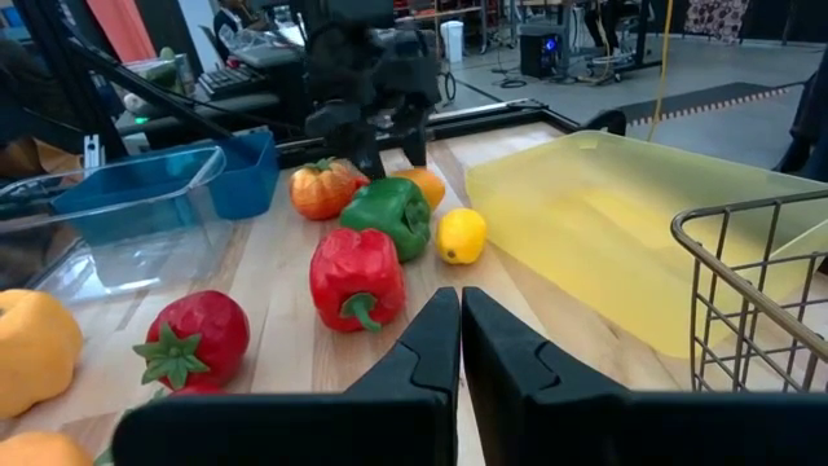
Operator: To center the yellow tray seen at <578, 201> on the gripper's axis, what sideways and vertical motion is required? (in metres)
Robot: 0.170 metres right, 0.075 metres down.
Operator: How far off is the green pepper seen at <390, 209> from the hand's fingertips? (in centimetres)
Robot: Roughly 28.0 centimetres.
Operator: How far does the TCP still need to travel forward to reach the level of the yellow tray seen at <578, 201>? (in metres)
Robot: Roughly 0.367 metres.
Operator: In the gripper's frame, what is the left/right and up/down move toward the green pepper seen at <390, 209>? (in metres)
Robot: 0.039 metres left, 0.055 metres down.
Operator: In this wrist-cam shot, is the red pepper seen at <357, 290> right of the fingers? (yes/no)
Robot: No.
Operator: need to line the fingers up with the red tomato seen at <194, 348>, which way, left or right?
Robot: Left.
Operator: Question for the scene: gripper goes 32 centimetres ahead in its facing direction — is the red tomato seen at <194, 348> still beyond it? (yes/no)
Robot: No.
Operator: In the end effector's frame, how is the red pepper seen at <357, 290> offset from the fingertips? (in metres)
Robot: 0.057 metres left, 0.088 metres down, 0.176 metres forward.
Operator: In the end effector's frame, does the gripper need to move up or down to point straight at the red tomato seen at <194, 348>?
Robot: Down.
